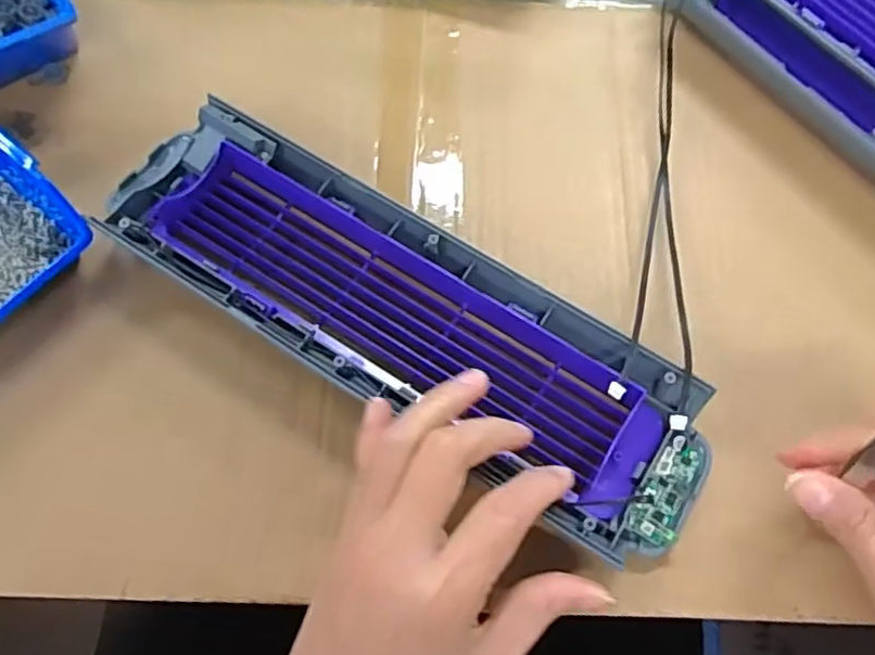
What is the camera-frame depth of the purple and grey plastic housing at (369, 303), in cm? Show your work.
Opposite edges: (127, 174), (693, 506)
Actual size parallel to the image plane ≈ 28.7 cm
Size in pixels = √((693 − 127)² + (506 − 174)²) = 656 px
Focal length ≈ 680 px
Distance from the camera = focal length × actual size / size in pixels = 680 × 28.7 / 656 = 29.8 cm
